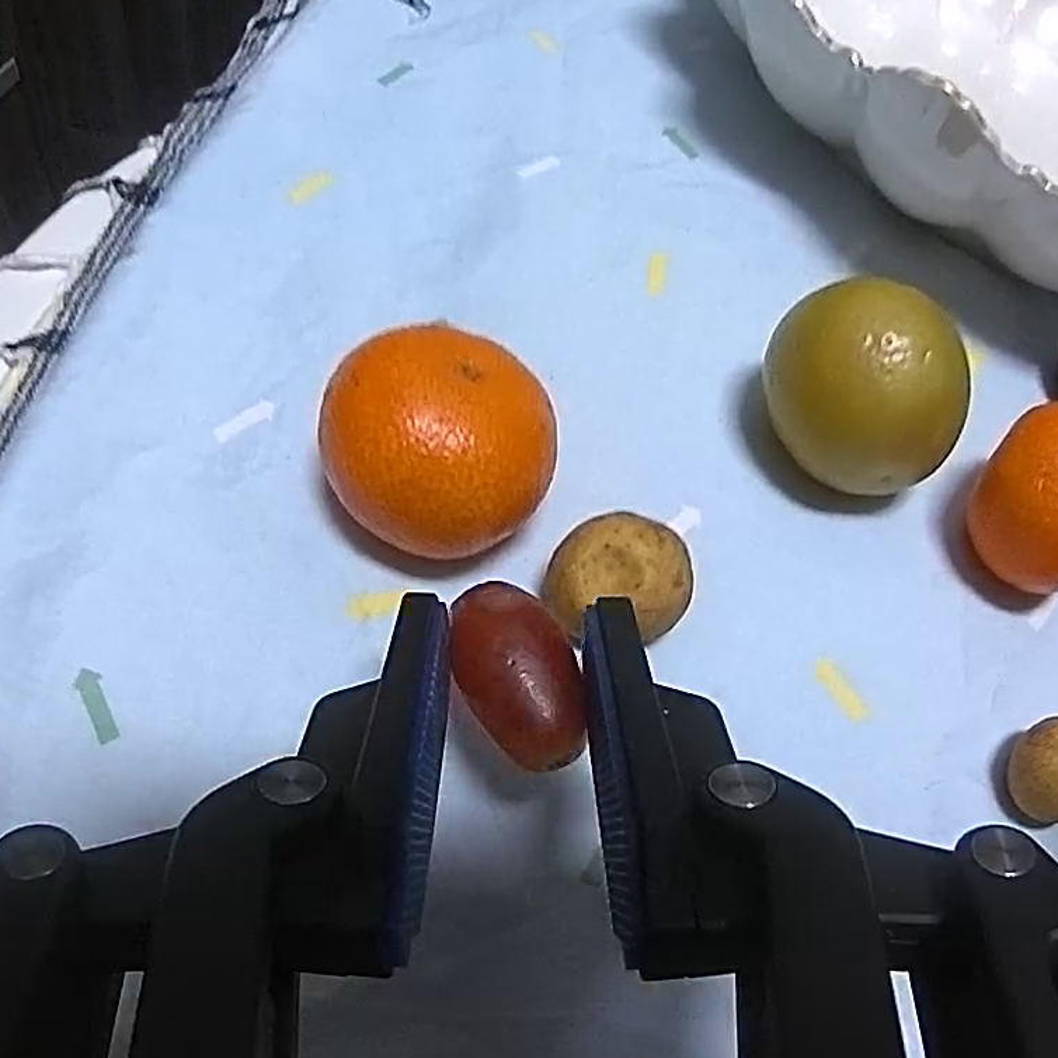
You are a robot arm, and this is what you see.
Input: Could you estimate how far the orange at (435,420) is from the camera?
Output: 0.146 metres
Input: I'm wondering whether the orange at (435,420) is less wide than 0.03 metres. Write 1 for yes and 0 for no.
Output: 0
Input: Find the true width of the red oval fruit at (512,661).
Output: 0.016 metres
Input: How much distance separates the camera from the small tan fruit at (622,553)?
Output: 0.148 metres
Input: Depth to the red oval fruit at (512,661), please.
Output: 0.110 metres
